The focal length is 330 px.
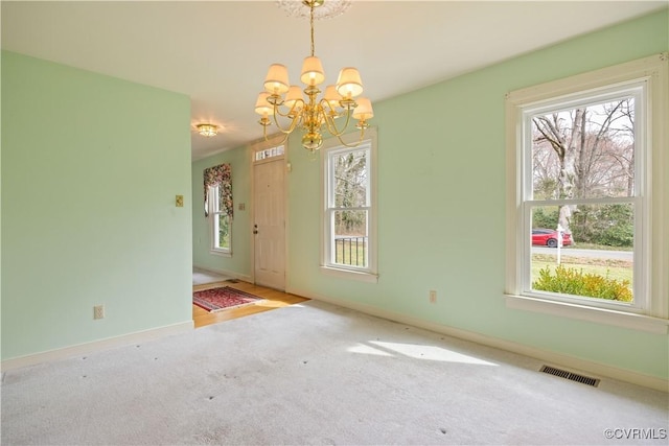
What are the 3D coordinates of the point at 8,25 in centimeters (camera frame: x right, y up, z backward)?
(-217, 132, -218)

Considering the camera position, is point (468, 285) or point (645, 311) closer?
point (645, 311)

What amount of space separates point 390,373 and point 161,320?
2.30 metres

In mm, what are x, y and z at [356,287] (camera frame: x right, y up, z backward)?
(278, -801, -4039)

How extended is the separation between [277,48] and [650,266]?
305cm

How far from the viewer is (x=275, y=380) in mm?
2314

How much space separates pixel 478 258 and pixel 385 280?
1.10 metres

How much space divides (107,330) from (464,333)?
10.7ft

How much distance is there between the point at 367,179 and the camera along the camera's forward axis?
397cm

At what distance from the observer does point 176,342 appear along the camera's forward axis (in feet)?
10.1

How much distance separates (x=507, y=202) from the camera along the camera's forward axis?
109 inches

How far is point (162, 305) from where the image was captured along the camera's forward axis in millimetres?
3270

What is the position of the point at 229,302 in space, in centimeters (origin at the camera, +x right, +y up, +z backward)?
(-143, -108, -446)

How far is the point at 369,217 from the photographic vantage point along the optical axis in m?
3.87

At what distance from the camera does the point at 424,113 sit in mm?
3303

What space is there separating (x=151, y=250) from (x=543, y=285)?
3.57 meters

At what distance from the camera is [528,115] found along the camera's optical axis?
8.97ft

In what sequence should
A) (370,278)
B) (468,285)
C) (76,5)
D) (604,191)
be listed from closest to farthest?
(76,5) → (604,191) → (468,285) → (370,278)

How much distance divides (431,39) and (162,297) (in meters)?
3.33

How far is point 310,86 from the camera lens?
184cm

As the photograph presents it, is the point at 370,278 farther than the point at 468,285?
Yes

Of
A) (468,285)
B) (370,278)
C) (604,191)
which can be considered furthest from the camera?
(370,278)

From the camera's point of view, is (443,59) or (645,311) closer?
(645,311)
